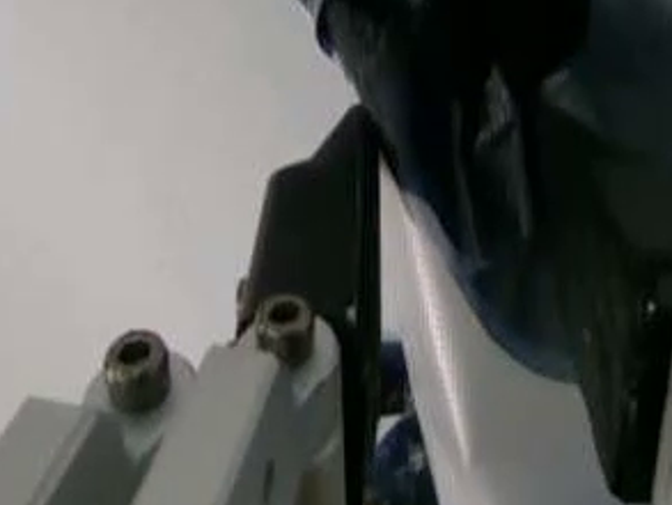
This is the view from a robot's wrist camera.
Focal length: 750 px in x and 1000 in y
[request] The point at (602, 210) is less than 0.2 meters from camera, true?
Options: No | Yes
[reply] Yes
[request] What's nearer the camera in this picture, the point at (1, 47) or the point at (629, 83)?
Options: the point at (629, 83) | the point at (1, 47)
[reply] the point at (629, 83)
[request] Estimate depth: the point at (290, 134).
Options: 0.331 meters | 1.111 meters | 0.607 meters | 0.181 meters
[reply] 0.181 meters
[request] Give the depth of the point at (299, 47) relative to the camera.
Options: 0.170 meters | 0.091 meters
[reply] 0.170 meters
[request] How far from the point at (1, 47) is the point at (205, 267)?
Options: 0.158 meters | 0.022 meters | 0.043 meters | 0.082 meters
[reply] 0.082 meters
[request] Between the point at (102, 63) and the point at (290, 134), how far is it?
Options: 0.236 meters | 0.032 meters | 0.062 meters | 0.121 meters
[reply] 0.062 meters
